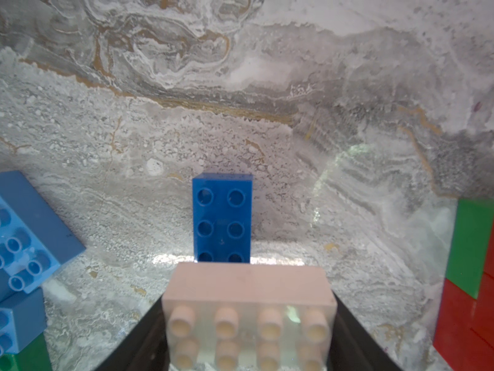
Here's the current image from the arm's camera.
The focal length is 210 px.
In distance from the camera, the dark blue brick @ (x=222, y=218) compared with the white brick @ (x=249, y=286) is farther.
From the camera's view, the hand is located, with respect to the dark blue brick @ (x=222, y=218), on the right.
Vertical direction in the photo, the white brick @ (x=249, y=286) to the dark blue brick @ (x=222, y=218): up.
